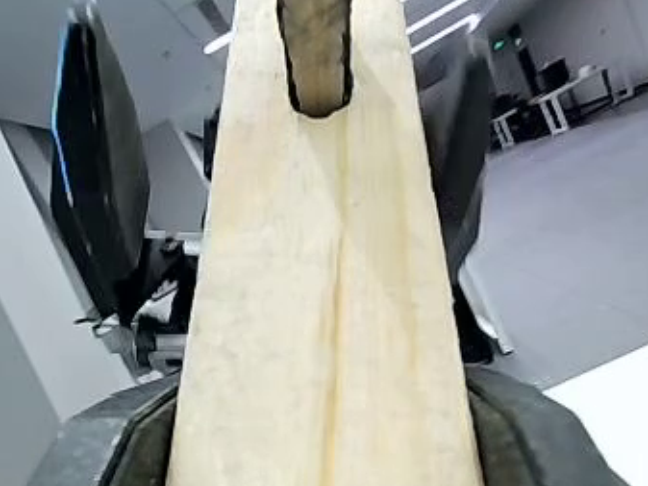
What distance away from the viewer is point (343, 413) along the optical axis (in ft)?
0.249

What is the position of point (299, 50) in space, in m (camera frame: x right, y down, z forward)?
(-0.004, -0.031, 0.105)

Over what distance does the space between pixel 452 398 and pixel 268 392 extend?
0.025 m

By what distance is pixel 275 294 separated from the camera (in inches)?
3.50

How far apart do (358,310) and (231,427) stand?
25mm

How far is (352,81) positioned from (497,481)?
7.6 cm

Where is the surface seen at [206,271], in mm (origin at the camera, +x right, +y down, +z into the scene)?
(-18, 5, 93)

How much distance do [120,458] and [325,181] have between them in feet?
0.184

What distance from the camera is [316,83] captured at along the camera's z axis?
10.7 cm

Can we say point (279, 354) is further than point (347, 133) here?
No

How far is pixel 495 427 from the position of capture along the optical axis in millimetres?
71

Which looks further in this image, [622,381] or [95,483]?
[622,381]

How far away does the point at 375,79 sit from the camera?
4.54 inches

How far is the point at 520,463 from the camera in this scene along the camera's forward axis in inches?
2.44

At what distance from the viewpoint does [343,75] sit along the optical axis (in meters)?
0.109

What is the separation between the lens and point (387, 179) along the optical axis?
10.1 cm

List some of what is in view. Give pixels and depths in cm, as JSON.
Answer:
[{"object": "slotted leg", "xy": [325, 392], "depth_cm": 7.8}]
